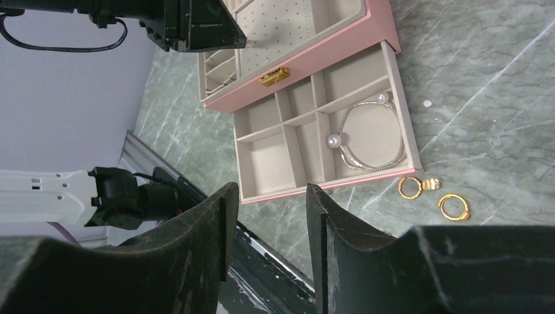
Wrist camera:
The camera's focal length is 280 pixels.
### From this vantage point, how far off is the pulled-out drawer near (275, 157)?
around 37.3 centimeters

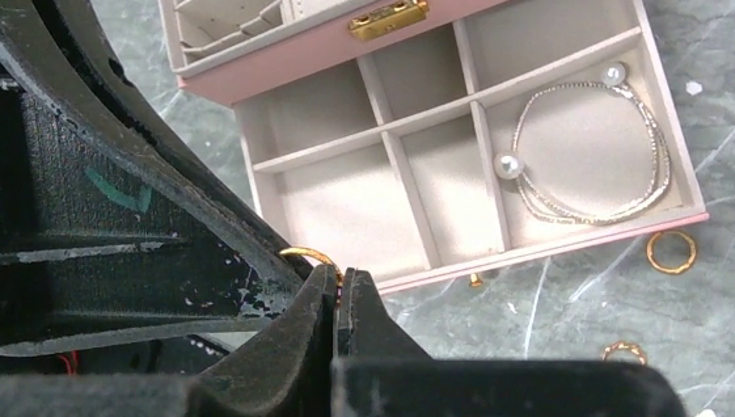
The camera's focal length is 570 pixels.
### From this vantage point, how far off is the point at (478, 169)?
around 30.6 centimeters

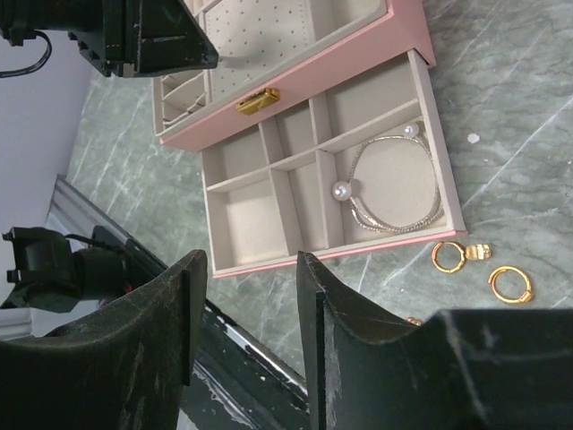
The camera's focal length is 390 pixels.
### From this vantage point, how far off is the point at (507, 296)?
around 24.5 centimeters

